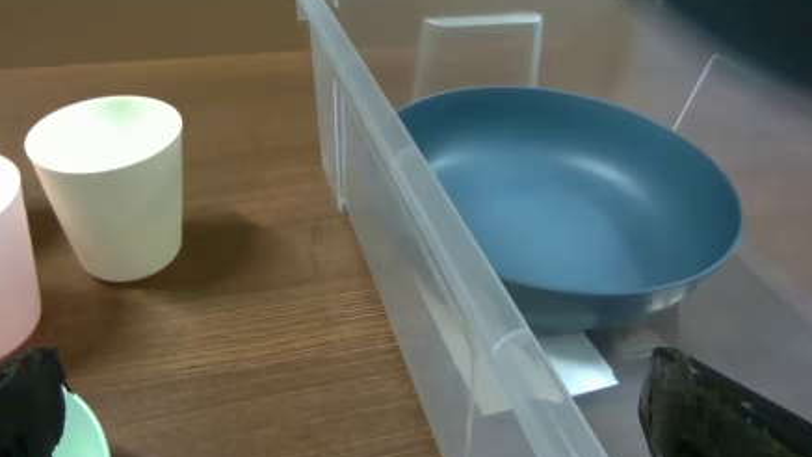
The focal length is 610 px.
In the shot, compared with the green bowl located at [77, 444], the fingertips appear higher.
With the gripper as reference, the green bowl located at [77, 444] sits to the left.
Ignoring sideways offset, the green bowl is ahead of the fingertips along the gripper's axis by 8.2 cm.
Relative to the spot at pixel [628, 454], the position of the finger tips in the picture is higher.
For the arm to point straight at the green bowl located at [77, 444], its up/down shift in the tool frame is 11.8 cm down.
